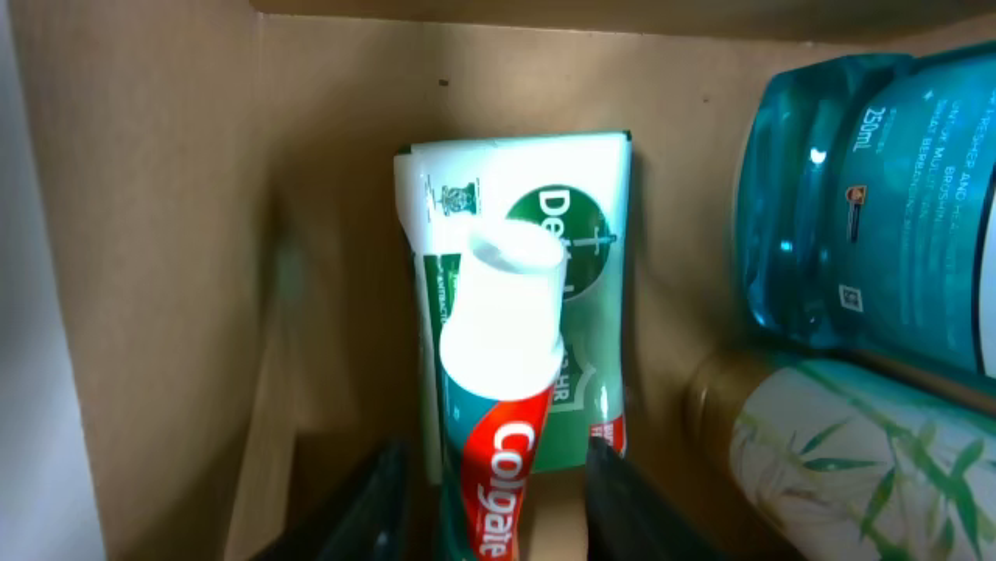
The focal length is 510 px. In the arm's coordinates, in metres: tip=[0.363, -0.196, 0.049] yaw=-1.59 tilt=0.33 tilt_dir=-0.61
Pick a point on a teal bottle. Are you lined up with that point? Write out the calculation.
Teal bottle: pixel (866, 232)
Where the gripper would land: (496, 460)
Offset right in the image ≈ 0.083 m
Offset up in the image ≈ 0.042 m
Image right, in the arm's axes = (cos(yaw), sin(yaw)) = (cos(-1.59), sin(-1.59)) = (-0.019, -1.000)
Image up, in the arm's axes = (-sin(yaw), cos(yaw)) = (1.000, -0.019)
Move = offset right * image right + offset up * image up = 0.083 * (-0.019, -1.000) + 0.042 * (1.000, -0.019) = (0.040, -0.084) m
New position = tip + move = (0.363, -0.196) + (0.040, -0.084) = (0.403, -0.280) m
Distance to move = sqrt(0.040^2 + (-0.084)^2) = 0.093 m
Lined up (within 0.02 m)? 0.093 >= 0.02, so no
